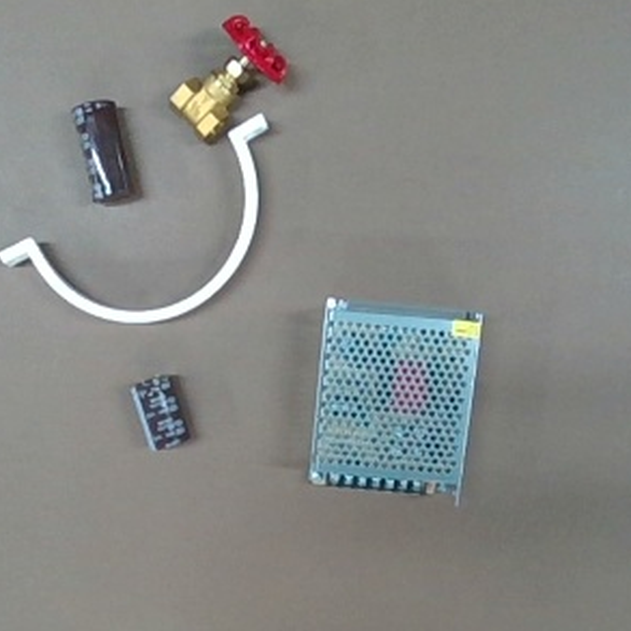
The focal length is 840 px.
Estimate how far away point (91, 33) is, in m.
0.553
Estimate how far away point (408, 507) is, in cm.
60.1
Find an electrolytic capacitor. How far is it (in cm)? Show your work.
Location: (97, 115)
Endpoints: (93, 103), (116, 201)
Size in pixels = sqrt((116 - 93)**2 + (201 - 103)**2) = 101 px
True size ~ 6.3 cm
Distance = focal length * true size / size in pixels = 840 * 6.3 / 101 = 52.4 cm
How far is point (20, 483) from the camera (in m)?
0.605
